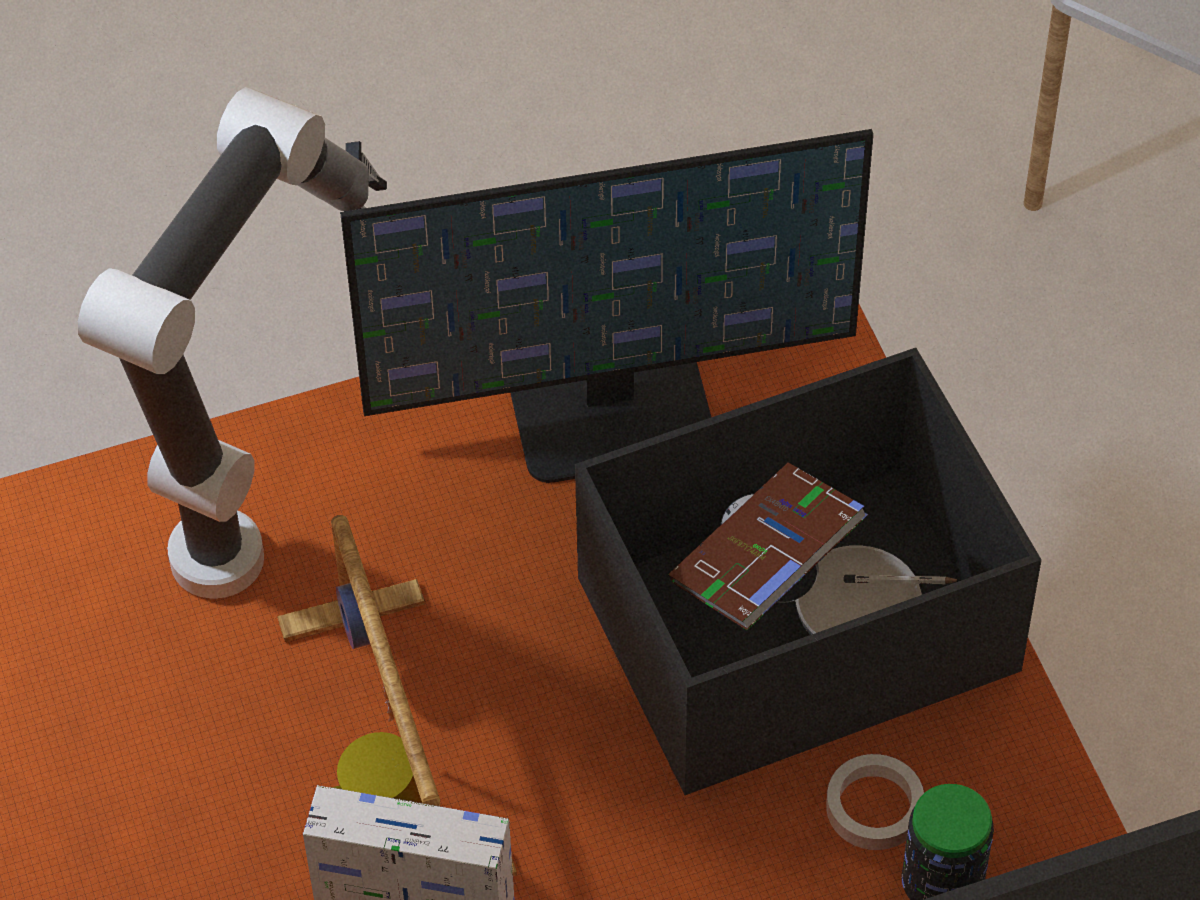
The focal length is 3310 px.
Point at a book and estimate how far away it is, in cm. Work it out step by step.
Location: (767, 545)
Opposite edges: (706, 603), (829, 486)
Size in pixels = √((829 − 706)² + (603 − 486)²) = 170 px
True size ≈ 18.4 cm
Depth = focal length × true size ÷ size in pixels = 3310 × 18.4 ÷ 170 = 358.3 cm
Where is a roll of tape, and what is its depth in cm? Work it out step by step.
Location: (351, 617)
Opposite edges: (341, 586), (361, 646)
Size in pixels = √((361 − 341)² + (646 − 586)²) = 63 px
True size ≈ 6.7 cm
Depth = focal length × true size ÷ size in pixels = 3310 × 6.7 ÷ 63 = 352.0 cm
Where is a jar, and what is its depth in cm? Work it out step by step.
Location: (946, 841)
Opposite edges: (907, 838), (990, 849)
Size in pixels = √((990 − 907)² + (849 − 838)²) = 84 px
True size ≈ 8.4 cm
Depth = focal length × true size ÷ size in pixels = 3310 × 8.4 ÷ 84 = 331.0 cm
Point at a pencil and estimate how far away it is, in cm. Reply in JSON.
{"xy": [898, 579], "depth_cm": 361.5}
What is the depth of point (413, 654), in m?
3.631
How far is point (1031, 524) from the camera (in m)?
4.587
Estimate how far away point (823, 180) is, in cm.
354.5
